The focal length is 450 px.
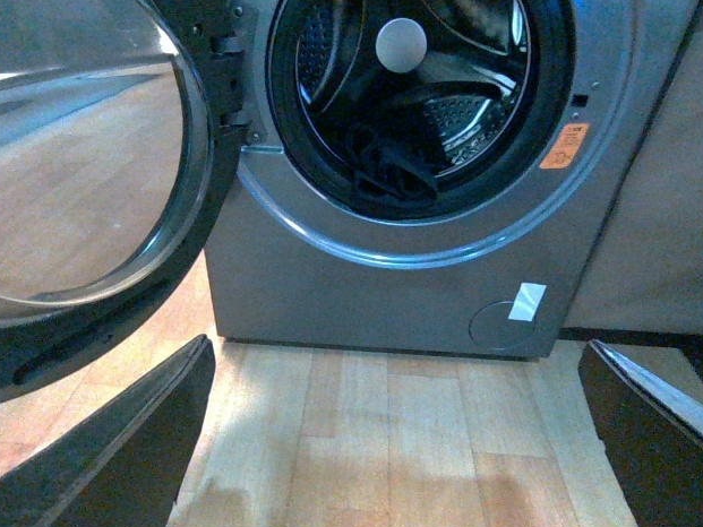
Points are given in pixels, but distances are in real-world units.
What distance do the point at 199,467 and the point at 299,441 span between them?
151mm

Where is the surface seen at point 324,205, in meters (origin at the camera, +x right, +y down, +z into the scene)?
(-0.041, -0.087, 0.681)

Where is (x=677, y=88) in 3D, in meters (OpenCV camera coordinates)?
(0.422, -0.226, 0.583)

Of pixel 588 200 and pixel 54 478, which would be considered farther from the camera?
pixel 588 200

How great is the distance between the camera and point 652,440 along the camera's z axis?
0.079 meters

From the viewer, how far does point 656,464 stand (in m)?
0.078

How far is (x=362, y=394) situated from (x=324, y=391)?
0.067 m

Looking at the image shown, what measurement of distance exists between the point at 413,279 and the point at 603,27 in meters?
0.429

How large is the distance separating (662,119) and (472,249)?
0.305 meters

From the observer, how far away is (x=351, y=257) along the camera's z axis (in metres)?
0.718

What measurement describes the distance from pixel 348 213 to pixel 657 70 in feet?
1.431

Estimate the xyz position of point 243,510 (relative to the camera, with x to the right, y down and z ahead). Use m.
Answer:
(-0.147, 0.338, 0.608)

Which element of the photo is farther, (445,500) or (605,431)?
(445,500)

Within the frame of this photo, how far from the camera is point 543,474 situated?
0.686 m

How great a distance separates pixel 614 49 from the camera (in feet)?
1.758

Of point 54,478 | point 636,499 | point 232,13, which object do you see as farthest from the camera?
point 232,13

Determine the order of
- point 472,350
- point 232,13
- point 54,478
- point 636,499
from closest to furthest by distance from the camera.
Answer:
1. point 54,478
2. point 636,499
3. point 232,13
4. point 472,350

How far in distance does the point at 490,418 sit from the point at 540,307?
20.9 cm

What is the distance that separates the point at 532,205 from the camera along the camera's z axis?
0.665 meters

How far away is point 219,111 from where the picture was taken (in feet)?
1.762

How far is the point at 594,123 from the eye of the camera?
23.16 inches

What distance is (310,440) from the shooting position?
0.703 m

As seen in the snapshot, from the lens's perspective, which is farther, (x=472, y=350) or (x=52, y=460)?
(x=472, y=350)
